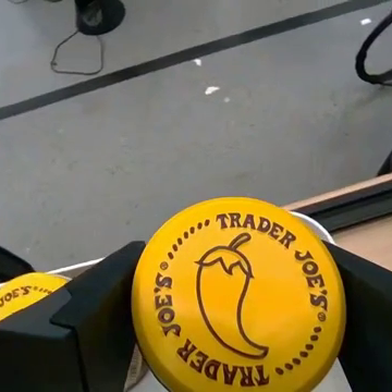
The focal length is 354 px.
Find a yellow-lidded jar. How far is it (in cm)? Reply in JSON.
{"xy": [238, 294], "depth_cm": 7.6}
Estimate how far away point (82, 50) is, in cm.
165.2
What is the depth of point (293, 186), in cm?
118.3
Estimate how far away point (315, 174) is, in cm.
118.8
